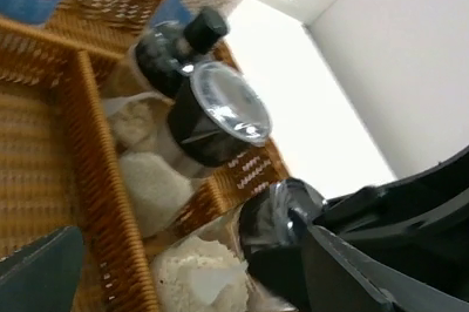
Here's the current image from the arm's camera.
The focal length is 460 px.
Operator: what sideways move puts the gripper in line with the wicker tray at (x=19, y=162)?
Robot: Left by 13 cm
Operator: Camera distance of the wicker tray?
Robot: 32 cm
